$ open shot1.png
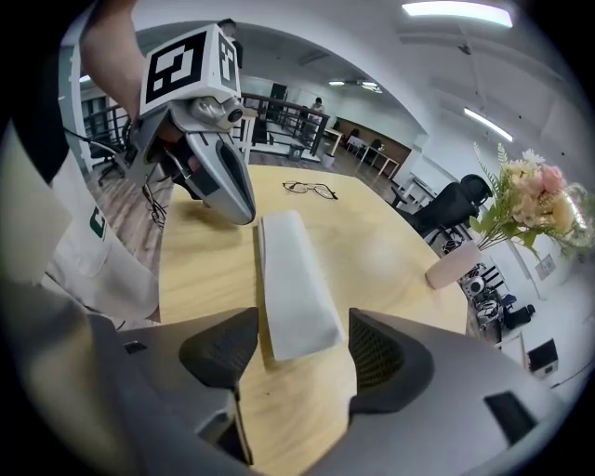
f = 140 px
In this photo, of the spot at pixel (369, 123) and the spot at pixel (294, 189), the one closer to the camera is the spot at pixel (294, 189).
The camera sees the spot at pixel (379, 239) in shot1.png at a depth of 28.0 cm.
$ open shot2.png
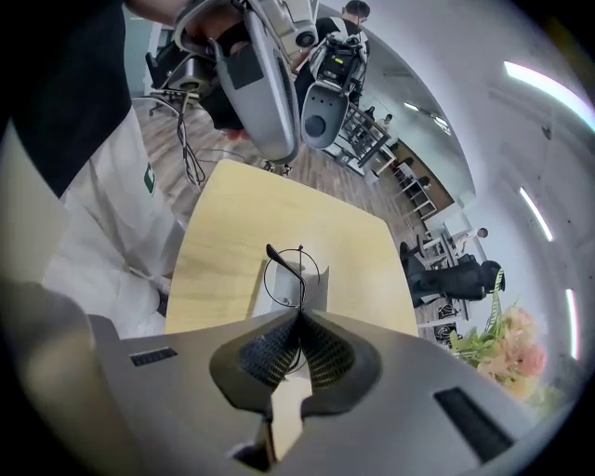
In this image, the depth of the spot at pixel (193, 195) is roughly 99.9 cm.
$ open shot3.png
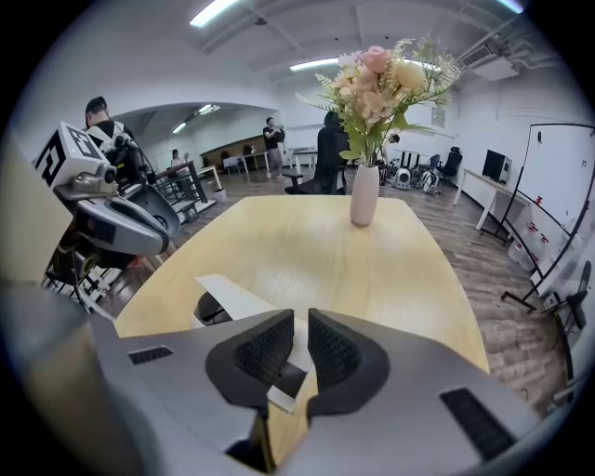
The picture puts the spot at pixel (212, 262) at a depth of 27.1 cm.
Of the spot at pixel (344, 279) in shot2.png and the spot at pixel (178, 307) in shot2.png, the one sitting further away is the spot at pixel (344, 279) in shot2.png.
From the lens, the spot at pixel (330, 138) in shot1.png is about 477.8 cm away.
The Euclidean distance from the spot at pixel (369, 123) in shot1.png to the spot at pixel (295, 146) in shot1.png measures 434.9 cm.
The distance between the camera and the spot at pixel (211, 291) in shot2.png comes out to 16.9 cm.
